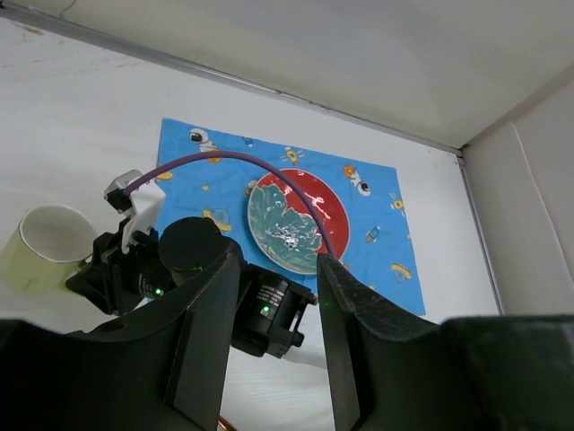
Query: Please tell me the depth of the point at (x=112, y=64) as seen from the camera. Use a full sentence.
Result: The range from the camera to the point at (x=112, y=64) is 0.652 metres.
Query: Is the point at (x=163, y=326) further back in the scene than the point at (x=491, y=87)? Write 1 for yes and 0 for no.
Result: 0
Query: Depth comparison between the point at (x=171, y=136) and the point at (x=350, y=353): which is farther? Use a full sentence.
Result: Comparing how far the point at (x=171, y=136) and the point at (x=350, y=353) are from the camera, the farther is the point at (x=171, y=136).
